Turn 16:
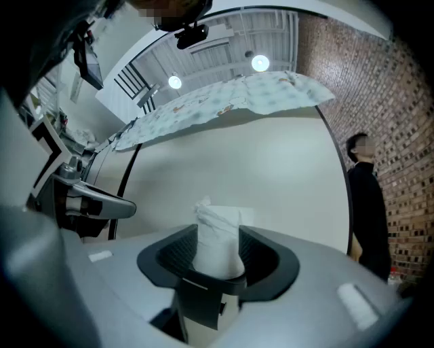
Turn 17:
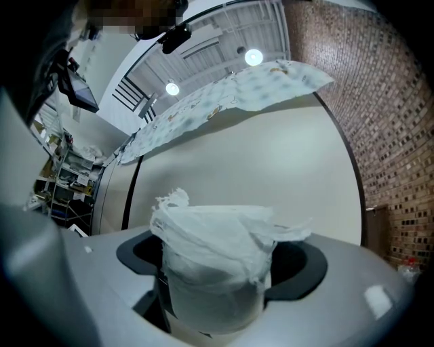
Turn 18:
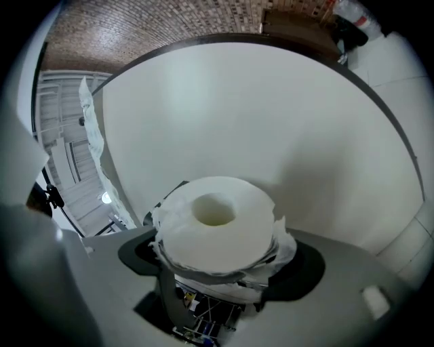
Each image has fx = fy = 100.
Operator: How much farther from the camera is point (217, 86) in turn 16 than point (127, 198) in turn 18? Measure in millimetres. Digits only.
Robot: 111
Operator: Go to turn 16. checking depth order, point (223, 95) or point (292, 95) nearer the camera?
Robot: point (292, 95)
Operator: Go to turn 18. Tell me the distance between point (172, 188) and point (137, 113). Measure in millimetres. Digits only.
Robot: 165
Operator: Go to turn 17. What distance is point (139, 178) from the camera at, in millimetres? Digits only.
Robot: 485
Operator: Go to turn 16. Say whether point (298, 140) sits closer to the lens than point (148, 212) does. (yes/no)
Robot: yes
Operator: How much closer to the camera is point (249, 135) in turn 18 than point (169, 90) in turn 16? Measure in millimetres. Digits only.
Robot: 2880
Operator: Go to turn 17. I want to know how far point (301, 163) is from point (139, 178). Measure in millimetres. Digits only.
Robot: 674
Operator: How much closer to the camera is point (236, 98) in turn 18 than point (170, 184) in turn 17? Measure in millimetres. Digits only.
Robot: 232
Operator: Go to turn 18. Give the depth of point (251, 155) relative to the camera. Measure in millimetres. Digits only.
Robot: 119
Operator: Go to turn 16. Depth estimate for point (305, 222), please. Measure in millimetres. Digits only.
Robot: 150
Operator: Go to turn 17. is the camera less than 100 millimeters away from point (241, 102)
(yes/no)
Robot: no
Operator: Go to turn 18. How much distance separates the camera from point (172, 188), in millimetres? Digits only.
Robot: 201
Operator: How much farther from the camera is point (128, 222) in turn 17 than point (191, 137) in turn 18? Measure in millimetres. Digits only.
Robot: 274
